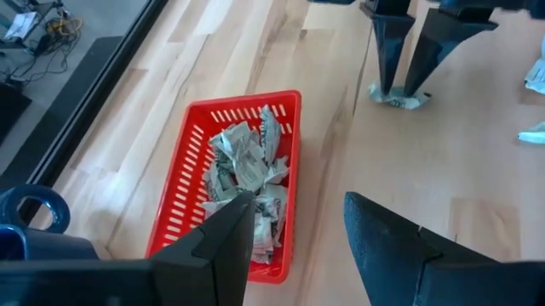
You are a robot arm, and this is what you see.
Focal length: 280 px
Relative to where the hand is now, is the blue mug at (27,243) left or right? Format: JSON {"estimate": "left"}
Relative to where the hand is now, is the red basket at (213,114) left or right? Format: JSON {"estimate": "left"}
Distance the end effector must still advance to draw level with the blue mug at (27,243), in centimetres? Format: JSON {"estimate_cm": 7.7}
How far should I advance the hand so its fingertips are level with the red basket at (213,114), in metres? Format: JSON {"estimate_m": 0.172}
